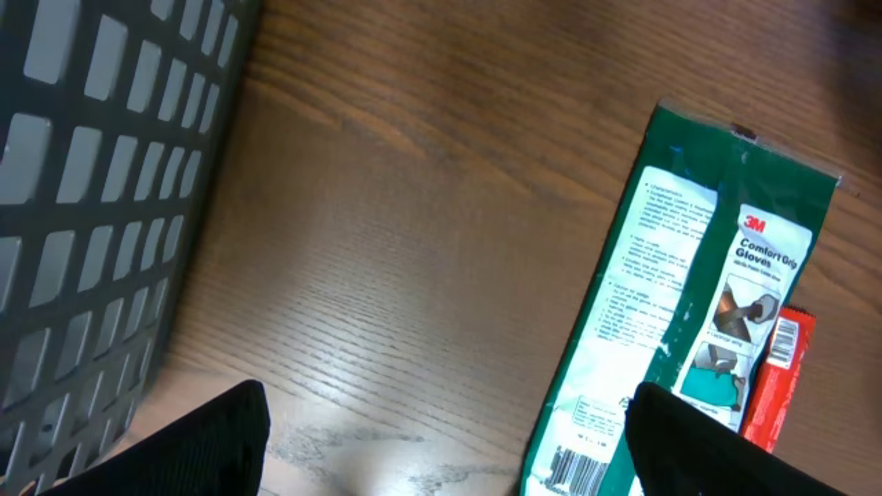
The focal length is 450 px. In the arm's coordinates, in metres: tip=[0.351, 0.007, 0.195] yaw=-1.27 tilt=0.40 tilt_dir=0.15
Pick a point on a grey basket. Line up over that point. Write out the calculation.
Grey basket: at (120, 69)
Going straight down, the gripper lands at: (424, 279)
Error right in the picture ≈ -0.107 m
Error up in the picture ≈ 0.090 m
Picture right, in the arm's axes = (cos(yaw), sin(yaw)) = (cos(-1.27), sin(-1.27)) = (0.296, -0.955)
Picture up, in the arm's axes = (-sin(yaw), cos(yaw)) = (0.955, 0.296)
Move = error right × picture right + error up × picture up = -0.107 × (0.296, -0.955) + 0.090 × (0.955, 0.296) = (0.054, 0.129) m
Target = tip + move = (0.351, 0.007) + (0.054, 0.129) = (0.405, 0.136) m
Distance to move = √(0.054² + 0.129²) = 0.140 m
Lined up to begin with (within 0.02 m)? 0.140 ≥ 0.02, so no
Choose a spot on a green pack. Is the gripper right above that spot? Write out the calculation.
Green pack: at (724, 205)
Going straight down, the gripper lands at: (424, 279)
Error right in the picture ≈ 0.196 m
Error up in the picture ≈ 0.050 m
Picture right, in the arm's axes = (cos(yaw), sin(yaw)) = (cos(-1.27), sin(-1.27)) = (0.296, -0.955)
Picture up, in the arm's axes = (-sin(yaw), cos(yaw)) = (0.955, 0.296)
Move = error right × picture right + error up × picture up = 0.196 × (0.296, -0.955) + 0.050 × (0.955, 0.296) = (0.106, -0.172) m
Target = tip + move = (0.351, 0.007) + (0.106, -0.172) = (0.457, -0.165) m
Distance to move = √(0.106² + (-0.172)²) = 0.202 m
Lined up (within 0.02 m)? 0.202 ≥ 0.02, so no
